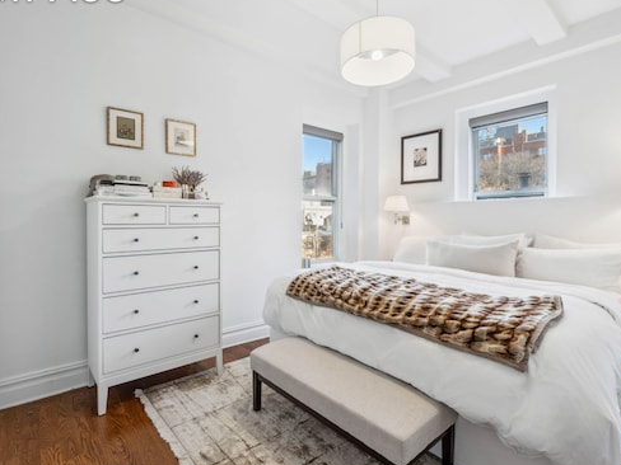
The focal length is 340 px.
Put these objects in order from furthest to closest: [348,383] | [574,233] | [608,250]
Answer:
[574,233], [608,250], [348,383]

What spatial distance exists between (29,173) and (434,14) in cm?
311

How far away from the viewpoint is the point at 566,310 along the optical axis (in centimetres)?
152

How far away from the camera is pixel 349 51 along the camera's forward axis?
1867 mm

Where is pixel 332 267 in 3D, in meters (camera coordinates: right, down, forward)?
(0.16, 0.26, 2.56)

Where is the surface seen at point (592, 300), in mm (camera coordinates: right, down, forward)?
(1442, 346, 1764)

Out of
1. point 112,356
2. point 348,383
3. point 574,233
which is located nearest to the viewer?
point 348,383

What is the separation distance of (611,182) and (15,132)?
13.8ft

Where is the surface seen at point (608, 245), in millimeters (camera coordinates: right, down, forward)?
(2174, 94, 2501)

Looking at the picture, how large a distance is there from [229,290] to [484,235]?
249 cm

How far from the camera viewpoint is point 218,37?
2.79m

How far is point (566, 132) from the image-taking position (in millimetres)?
2917

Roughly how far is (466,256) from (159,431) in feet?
7.92

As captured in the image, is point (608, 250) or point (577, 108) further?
point (577, 108)

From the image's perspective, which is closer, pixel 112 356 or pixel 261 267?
pixel 112 356

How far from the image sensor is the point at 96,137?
2.23 m

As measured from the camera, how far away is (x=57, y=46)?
6.81 ft

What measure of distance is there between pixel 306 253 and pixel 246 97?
1.78m

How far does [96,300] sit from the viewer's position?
1.95m

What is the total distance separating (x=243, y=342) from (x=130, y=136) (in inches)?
76.6

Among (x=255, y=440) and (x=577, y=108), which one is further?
(x=577, y=108)

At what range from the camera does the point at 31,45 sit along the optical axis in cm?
199

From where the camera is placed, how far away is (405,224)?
12.9 feet
